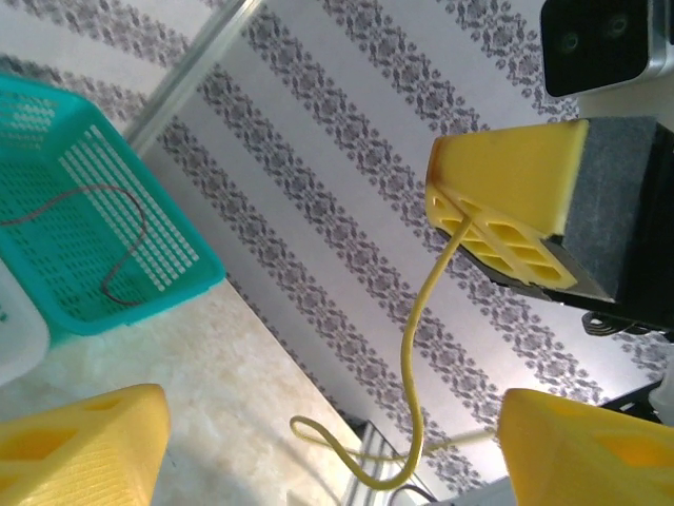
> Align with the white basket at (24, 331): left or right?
Left
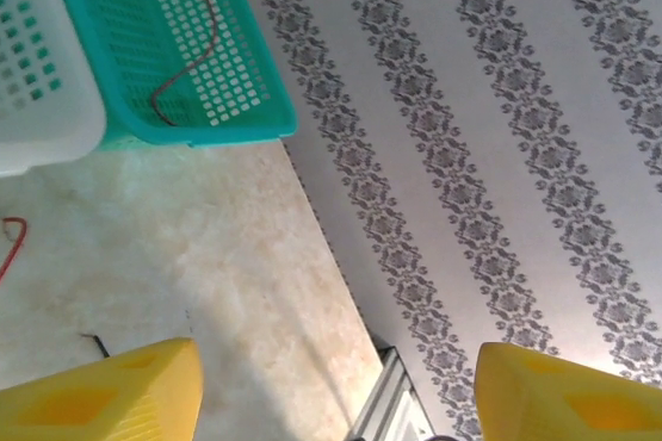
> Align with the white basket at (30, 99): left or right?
Left
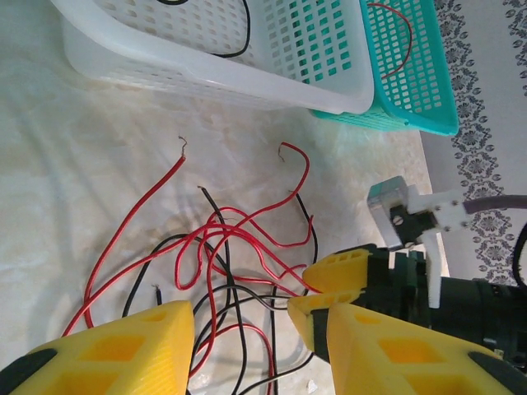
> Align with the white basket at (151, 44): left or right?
Left
